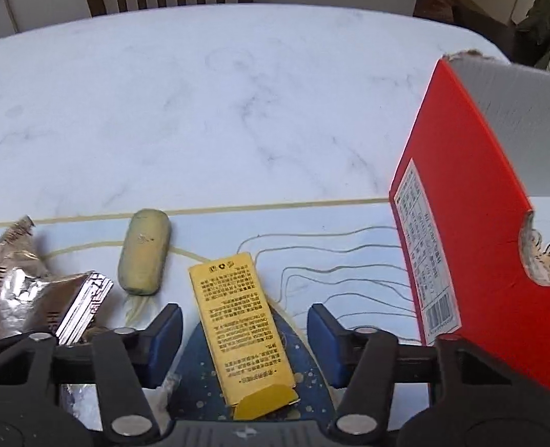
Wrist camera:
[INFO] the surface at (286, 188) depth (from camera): 24.8 cm
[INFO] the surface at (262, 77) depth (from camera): 31.6 cm
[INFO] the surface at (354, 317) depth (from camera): 20.2 cm
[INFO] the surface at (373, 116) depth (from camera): 29.5 cm
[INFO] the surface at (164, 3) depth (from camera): 86.7 cm
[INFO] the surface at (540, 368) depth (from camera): 9.9 cm
